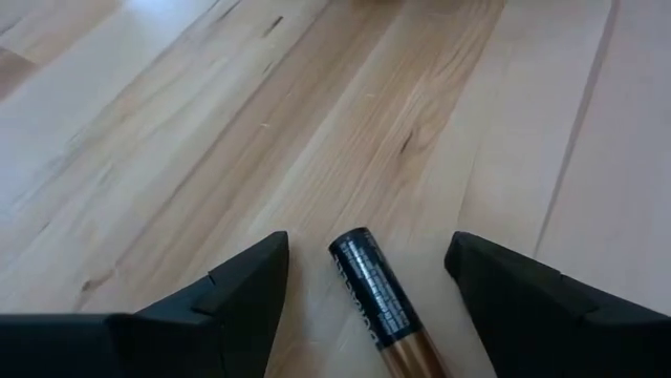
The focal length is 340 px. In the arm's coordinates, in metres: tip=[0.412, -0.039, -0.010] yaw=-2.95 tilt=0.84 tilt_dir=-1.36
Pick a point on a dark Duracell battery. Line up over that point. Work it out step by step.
Dark Duracell battery: at (392, 321)
Where the gripper would land: (370, 251)
Gap right in the picture ≈ 0.003 m
Gap up in the picture ≈ -0.024 m
Picture right, in the arm's axes = (cos(yaw), sin(yaw)) = (cos(-2.95), sin(-2.95)) = (-0.982, -0.190)
Picture up, in the arm's axes = (-sin(yaw), cos(yaw)) = (0.190, -0.982)
Move = gap right × picture right + gap up × picture up = 0.003 × (-0.982, -0.190) + (-0.024) × (0.190, -0.982) = (-0.008, 0.023) m
New position = tip + move = (0.412, -0.039) + (-0.008, 0.023) = (0.404, -0.016) m
Distance to move = √((-0.008)² + 0.023²) = 0.024 m
Already lined up (within 0.02 m)? 0.024 ≥ 0.02, so no
